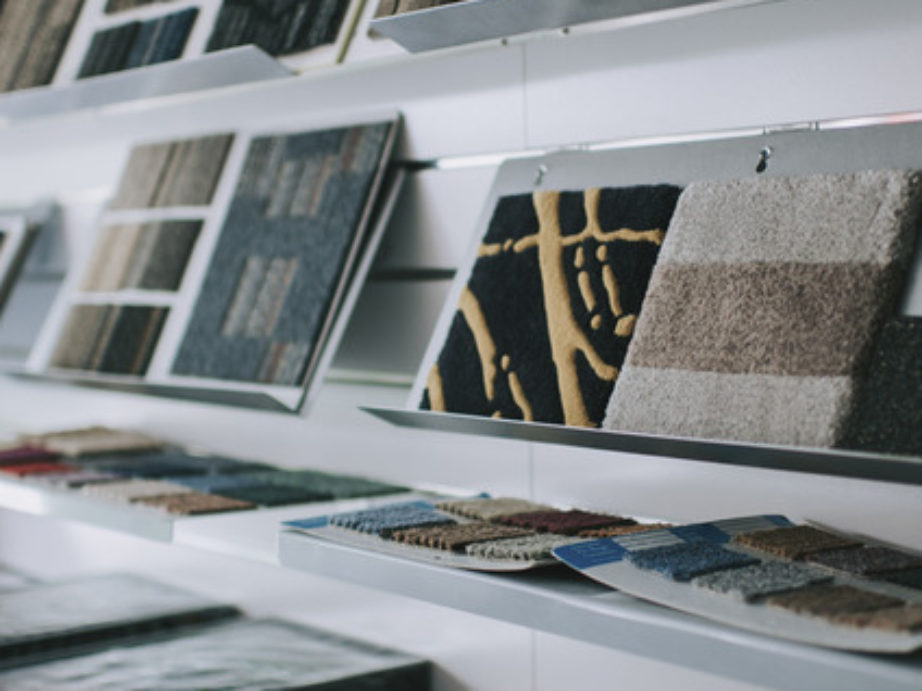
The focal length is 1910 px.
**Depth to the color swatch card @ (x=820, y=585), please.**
Approximately 55.4 in.

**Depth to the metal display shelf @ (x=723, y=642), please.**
Approximately 52.3 in.

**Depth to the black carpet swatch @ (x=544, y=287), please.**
Approximately 67.7 in.

